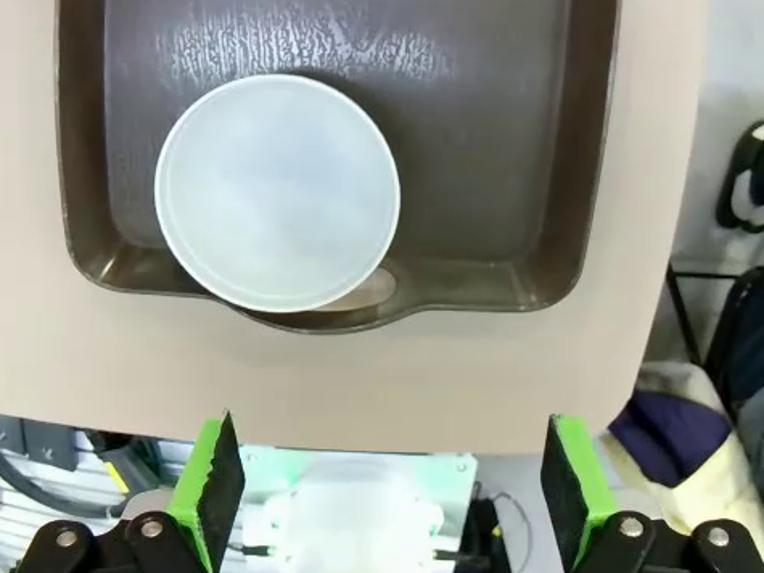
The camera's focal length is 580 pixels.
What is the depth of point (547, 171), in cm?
30.9
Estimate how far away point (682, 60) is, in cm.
29.0
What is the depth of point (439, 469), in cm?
55.0
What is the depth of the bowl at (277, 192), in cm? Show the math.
True size ≈ 11.5 cm
Opposite edges: (278, 74), (278, 313)
Apparent size = 313 - 74 = 239 px
Depth = focal length · true size / apparent size = 580 · 11.5 / 239 = 27.9 cm
